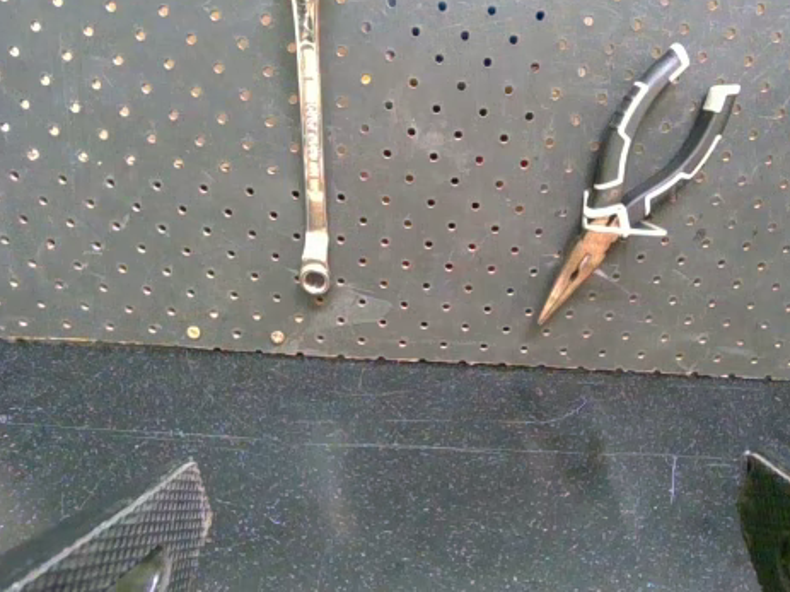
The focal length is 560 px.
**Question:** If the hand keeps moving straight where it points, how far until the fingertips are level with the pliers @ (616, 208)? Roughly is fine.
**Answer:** 23 cm

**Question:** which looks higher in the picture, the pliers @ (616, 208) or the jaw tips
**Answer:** the pliers @ (616, 208)

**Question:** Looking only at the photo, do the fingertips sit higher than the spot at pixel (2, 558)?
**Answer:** yes

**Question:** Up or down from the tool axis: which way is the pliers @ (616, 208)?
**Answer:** down

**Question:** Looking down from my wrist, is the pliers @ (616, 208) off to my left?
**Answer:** no

